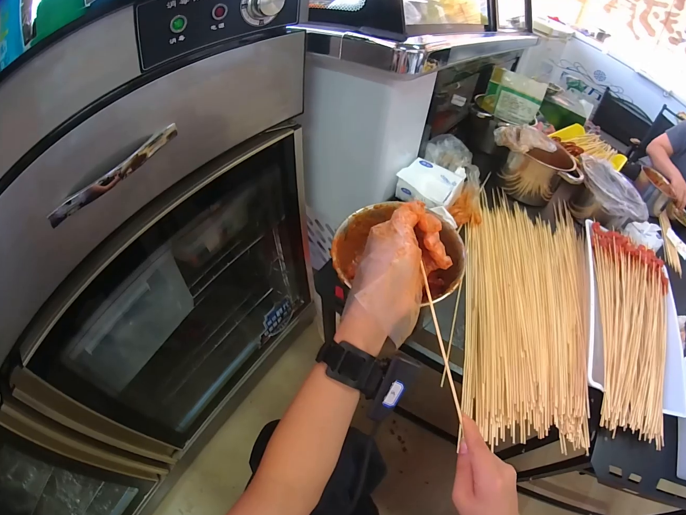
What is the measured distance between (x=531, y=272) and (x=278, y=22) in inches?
21.43

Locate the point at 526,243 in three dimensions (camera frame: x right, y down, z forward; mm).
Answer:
(332, -30, 523)

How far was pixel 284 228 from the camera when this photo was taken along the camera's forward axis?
645 millimetres

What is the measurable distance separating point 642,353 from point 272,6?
0.713 m

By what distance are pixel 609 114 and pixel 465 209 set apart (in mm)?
1987

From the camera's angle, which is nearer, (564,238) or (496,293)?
(496,293)

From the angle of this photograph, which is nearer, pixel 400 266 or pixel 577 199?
pixel 400 266

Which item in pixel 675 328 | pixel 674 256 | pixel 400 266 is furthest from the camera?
pixel 674 256

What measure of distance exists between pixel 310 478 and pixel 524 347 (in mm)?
336

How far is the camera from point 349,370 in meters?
0.277

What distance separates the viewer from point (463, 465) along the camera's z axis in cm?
23.5

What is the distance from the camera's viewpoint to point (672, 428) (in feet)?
0.879

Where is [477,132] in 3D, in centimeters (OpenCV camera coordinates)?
(33.3, -33.1, 74.2)

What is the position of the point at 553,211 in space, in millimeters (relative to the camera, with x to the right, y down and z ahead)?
(466, -112, 612)

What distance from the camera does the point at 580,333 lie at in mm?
389

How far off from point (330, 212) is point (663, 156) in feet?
3.644

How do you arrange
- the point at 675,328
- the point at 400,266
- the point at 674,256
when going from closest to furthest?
the point at 400,266, the point at 675,328, the point at 674,256

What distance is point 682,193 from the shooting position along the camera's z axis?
0.578m

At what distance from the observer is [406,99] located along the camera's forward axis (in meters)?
0.456

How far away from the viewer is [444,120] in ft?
2.492

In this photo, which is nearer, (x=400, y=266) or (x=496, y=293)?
(x=400, y=266)

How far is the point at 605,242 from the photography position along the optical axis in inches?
18.71

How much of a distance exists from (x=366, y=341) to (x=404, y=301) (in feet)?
0.169
